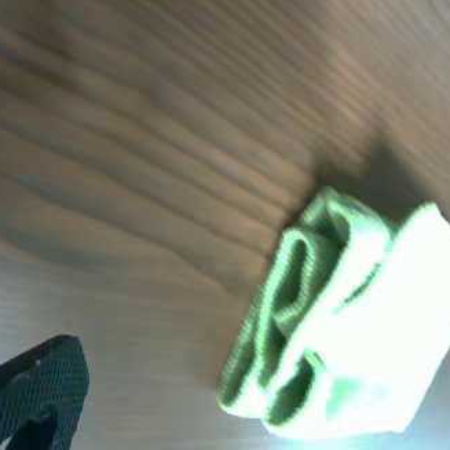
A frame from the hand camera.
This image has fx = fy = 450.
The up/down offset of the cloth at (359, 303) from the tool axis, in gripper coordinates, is 6.1 centimeters down.
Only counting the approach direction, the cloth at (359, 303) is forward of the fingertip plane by 9.5 centimeters.
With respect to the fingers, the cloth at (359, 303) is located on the right.
